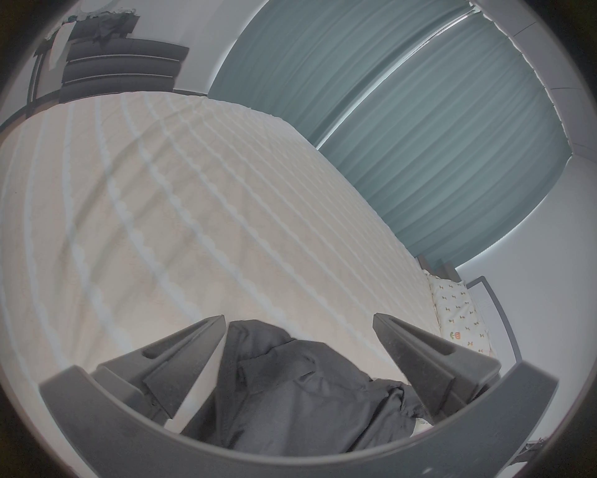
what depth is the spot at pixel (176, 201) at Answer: 0.205 meters
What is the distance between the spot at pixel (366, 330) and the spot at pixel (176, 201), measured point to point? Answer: 0.434 meters
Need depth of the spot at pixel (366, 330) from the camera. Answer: 0.307 meters
